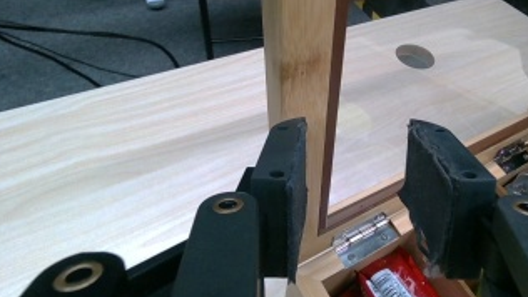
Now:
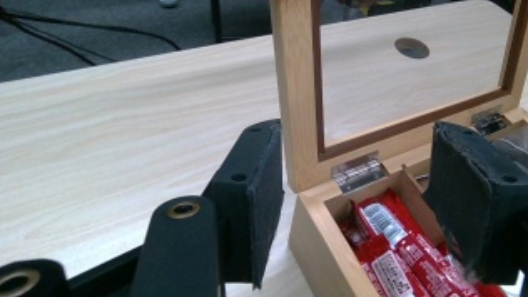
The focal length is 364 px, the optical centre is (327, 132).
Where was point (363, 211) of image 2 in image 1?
[370, 282]
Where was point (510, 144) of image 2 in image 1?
out of view
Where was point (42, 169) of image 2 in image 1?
out of view
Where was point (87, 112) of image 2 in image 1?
[46, 157]
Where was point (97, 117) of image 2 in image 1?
[58, 162]
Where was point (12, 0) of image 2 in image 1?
out of view
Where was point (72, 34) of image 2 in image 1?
[56, 42]
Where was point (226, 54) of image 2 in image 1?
[208, 75]
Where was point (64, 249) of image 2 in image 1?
out of view
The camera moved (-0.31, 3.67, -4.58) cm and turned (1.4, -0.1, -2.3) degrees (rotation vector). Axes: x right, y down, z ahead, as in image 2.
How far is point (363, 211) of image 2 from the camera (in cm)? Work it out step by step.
Same point in image 1: (370, 282)
Lens distortion: small
With the camera's turn undone = (370, 282) rotated by (-1.4, 0.1, 2.3) degrees = (365, 294)
Disparity in y = 294 − 211 = 83 px
Pixels from centre = 294 − 132 = 162 px
Depth = (focal length × move down − pixels from centre × move ahead) / disparity = (364 × 3.67 − 162 × (-4.58)) / 83 = (1335.88 − (-741.96)) / 83 = 2077.84 / 83 = 25.0 cm
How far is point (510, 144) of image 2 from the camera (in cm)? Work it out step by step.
Same point in image 1: out of view, so can't triangulate
Depth by eye ≈ 30.4 cm
